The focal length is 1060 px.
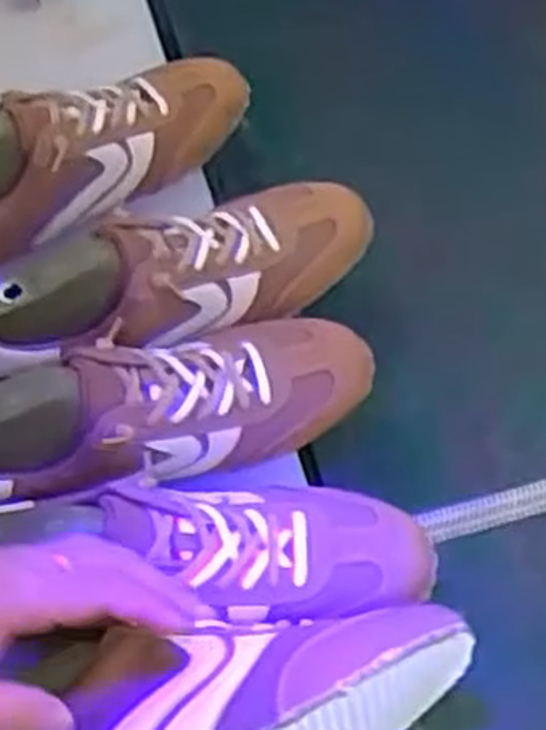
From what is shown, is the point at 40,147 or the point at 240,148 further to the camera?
the point at 240,148

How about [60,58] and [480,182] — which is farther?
[60,58]

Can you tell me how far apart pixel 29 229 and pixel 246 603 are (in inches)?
12.16

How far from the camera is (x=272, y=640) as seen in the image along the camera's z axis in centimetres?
50.7

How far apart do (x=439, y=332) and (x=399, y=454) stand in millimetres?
100

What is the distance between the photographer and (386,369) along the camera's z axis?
2.367ft

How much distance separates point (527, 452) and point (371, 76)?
0.369 m

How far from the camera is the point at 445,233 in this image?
2.551 feet

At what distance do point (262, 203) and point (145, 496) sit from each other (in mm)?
230

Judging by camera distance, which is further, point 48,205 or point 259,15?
point 259,15

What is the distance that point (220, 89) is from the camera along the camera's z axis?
0.762 metres

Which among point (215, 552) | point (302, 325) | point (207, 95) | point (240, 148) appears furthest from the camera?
point (240, 148)

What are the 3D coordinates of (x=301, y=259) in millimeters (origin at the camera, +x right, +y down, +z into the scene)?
(18, -67, 678)

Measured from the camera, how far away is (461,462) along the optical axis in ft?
2.250

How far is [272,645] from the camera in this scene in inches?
19.79

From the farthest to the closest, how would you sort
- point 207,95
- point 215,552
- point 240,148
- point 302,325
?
point 240,148
point 207,95
point 302,325
point 215,552

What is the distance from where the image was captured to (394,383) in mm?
716

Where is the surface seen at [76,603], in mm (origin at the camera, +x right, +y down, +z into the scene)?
(-81, 98, 439)

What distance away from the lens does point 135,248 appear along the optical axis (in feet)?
2.106

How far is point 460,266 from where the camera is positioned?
0.762 metres

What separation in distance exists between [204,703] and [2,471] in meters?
0.186

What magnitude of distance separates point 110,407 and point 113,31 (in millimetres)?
451

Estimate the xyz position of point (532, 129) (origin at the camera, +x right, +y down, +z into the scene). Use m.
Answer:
(0.204, -0.185, 0.833)
